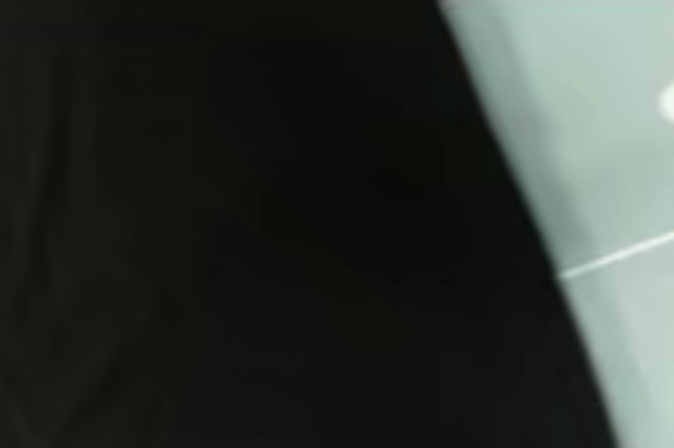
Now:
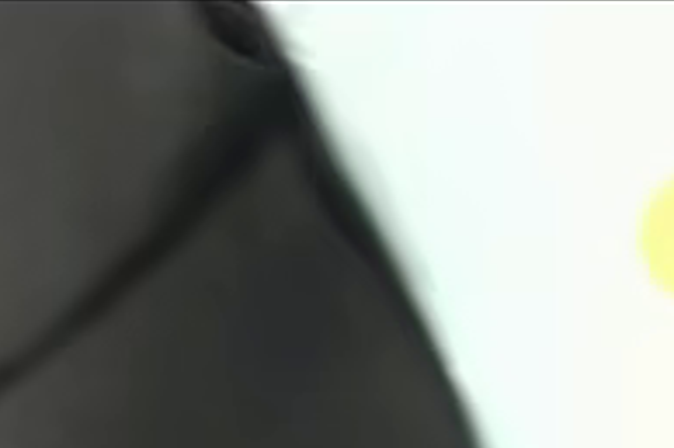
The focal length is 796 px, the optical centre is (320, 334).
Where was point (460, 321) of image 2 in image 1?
[574, 205]
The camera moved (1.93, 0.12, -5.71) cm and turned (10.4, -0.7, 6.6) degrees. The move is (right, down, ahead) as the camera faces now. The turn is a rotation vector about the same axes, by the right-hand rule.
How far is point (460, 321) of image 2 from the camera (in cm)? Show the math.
Match in image 1: (574, 205)
Lens distortion: small
Corrected for the turn = (574, 205) rotated by (-10.4, 0.7, -6.6) degrees = (573, 322)
Disparity in x = 573 − 460 = 113 px
Pixels from centre = 573 − 320 = 253 px
Depth = (focal length × move right − pixels from centre × move ahead) / disparity = (796 × 1.93 − 253 × (-5.71)) / 113 = (1536.28 − (-1444.63)) / 113 = 2980.91 / 113 = 26.4 cm
